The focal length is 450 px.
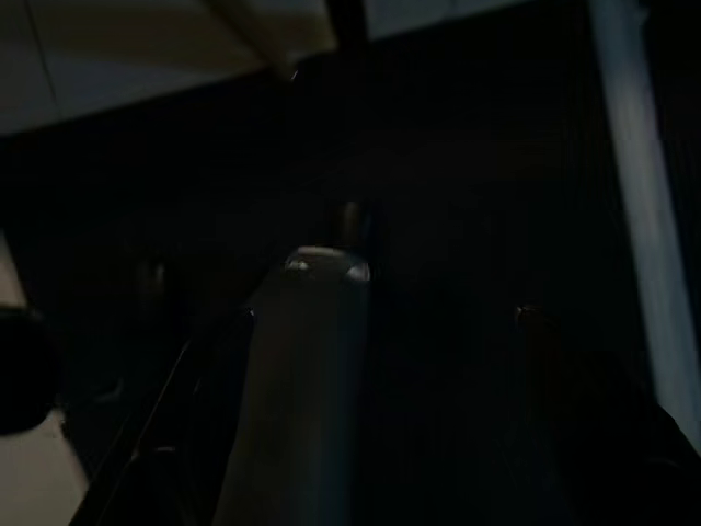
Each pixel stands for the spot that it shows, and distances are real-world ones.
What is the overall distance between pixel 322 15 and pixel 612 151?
43.6cm

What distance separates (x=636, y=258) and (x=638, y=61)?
26.3 centimetres

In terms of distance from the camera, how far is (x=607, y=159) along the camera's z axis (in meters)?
0.59

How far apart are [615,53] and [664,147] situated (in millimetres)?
143

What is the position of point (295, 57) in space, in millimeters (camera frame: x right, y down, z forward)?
(-75, -264, 595)

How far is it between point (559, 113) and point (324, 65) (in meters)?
0.33

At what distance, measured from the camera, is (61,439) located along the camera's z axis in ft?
2.31

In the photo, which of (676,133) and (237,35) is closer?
(237,35)

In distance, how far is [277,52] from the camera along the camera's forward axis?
535mm

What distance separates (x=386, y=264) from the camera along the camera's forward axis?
2.032 ft

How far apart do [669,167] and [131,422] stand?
70.9 centimetres

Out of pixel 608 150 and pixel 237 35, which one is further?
pixel 608 150

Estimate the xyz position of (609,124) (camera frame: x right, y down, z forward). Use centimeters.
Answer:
(35.1, -16.9, 58.2)

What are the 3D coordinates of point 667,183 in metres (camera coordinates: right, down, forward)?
(0.433, -0.089, 0.584)

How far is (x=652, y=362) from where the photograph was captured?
2.014 ft

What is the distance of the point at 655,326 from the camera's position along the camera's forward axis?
608 millimetres

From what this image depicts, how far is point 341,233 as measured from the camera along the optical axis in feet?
2.02

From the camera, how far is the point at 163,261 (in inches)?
25.42

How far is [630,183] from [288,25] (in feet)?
1.69

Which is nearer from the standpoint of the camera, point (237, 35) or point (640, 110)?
point (237, 35)

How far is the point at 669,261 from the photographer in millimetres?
596
